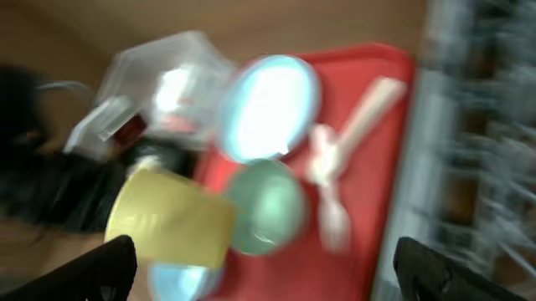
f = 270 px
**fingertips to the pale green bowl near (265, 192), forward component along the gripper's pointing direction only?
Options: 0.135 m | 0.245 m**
0.245 m

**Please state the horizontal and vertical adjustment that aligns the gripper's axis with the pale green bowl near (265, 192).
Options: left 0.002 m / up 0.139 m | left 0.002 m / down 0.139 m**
left 0.002 m / down 0.139 m

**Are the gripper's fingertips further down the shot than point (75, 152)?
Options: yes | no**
yes

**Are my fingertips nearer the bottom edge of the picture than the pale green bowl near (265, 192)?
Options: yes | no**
yes

